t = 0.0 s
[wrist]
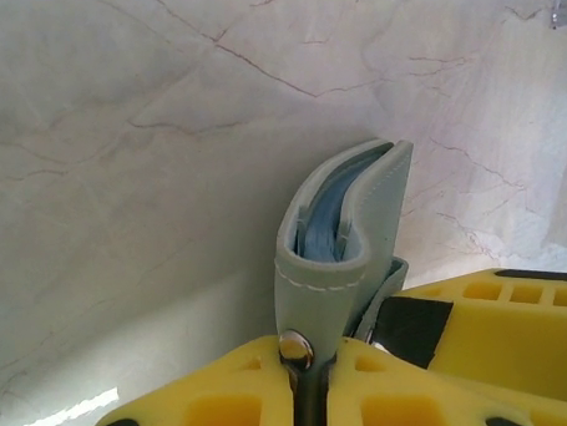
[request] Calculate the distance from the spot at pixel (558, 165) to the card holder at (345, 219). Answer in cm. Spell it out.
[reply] twenty-one centimetres
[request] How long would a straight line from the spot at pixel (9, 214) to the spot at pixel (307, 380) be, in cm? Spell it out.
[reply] five centimetres
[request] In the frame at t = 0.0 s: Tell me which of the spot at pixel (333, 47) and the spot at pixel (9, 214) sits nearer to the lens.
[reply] the spot at pixel (9, 214)
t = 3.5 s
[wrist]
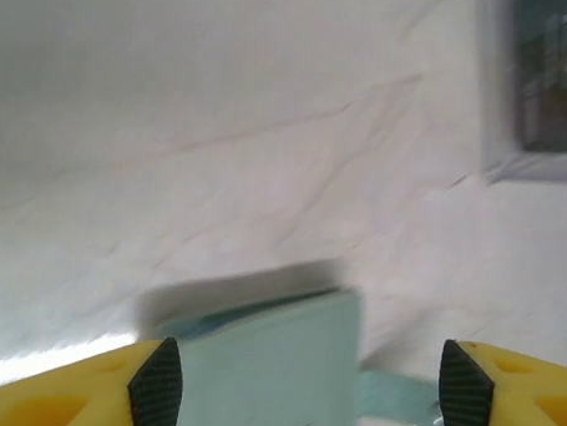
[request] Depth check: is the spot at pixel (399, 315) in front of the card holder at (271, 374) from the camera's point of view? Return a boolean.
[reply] false
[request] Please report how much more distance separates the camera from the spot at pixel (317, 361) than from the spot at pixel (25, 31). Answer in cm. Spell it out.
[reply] six centimetres
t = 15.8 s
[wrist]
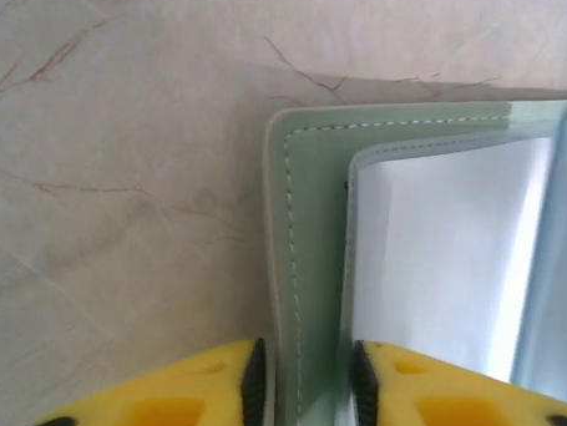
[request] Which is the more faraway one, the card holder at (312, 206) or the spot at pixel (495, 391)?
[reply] the card holder at (312, 206)
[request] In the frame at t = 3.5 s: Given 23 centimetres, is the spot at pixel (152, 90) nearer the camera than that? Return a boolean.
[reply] true
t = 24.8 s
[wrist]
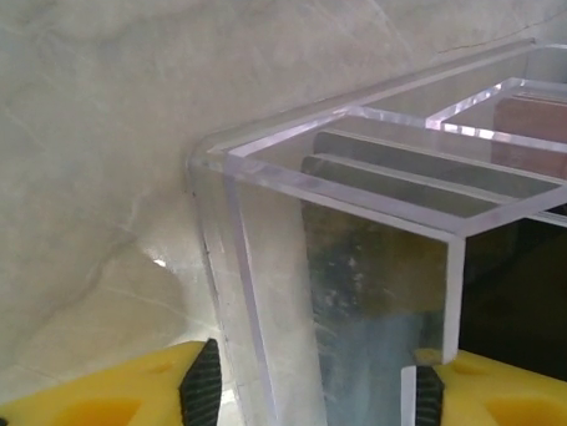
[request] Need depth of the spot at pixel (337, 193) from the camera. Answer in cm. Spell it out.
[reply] eight centimetres
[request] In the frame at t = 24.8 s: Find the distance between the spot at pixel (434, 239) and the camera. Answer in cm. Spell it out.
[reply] seven centimetres
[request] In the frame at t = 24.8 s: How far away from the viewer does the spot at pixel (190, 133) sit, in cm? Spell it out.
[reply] nine centimetres
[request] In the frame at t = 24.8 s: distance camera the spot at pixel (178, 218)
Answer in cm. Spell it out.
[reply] nine centimetres
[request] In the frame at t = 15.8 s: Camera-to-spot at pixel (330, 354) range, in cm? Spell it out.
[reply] ten centimetres
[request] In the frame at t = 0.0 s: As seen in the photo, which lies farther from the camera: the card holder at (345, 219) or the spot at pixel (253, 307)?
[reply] the spot at pixel (253, 307)
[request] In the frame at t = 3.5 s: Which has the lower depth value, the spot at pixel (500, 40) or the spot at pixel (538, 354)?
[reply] the spot at pixel (500, 40)
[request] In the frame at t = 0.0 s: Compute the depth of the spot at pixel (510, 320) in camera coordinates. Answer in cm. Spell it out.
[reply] thirteen centimetres
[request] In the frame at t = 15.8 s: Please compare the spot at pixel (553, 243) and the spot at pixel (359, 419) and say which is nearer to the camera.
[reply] the spot at pixel (359, 419)
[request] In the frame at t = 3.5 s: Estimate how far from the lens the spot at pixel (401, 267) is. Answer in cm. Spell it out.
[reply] twenty-one centimetres
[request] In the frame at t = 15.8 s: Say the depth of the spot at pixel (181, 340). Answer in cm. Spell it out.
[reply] ten centimetres
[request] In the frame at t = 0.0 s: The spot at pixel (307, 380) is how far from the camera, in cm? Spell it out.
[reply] eight centimetres
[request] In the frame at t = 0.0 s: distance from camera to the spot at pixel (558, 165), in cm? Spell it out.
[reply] twenty-five centimetres
